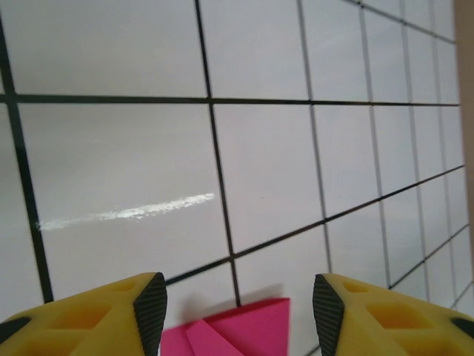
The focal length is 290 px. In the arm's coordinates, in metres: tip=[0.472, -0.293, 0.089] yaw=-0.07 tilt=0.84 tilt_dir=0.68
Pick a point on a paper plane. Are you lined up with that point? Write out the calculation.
Paper plane: at (241, 330)
Where the gripper would land if lowered vertically: (145, 252)
Offset right in the image: about 0.063 m
Offset up in the image: about -0.056 m
Image right, in the arm's axes = (cos(yaw), sin(yaw)) = (cos(-0.07), sin(-0.07)) = (0.998, -0.070)
Image up, in the arm's axes = (-sin(yaw), cos(yaw)) = (0.070, 0.998)
Move = offset right * image right + offset up * image up = 0.063 * (0.998, -0.070) + (-0.056) * (0.070, 0.998) = (0.059, -0.060) m
Goal = tip + move = (0.472, -0.293) + (0.059, -0.060) = (0.531, -0.353) m
Distance to move = sqrt(0.059^2 + (-0.060)^2) = 0.084 m
Lined up (within 0.02 m)? 0.084 >= 0.02, so no
